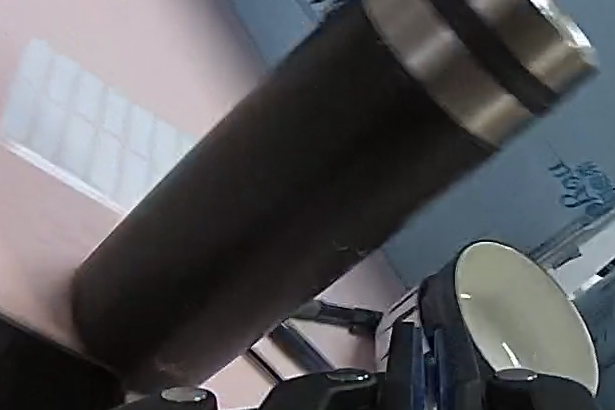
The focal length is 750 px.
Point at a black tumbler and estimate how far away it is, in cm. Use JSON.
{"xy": [453, 49], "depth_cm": 20.9}
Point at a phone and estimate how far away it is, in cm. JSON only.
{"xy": [8, 383], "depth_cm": 21.5}
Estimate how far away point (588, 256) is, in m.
0.66
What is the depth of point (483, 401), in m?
0.11
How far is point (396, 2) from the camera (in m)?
0.21
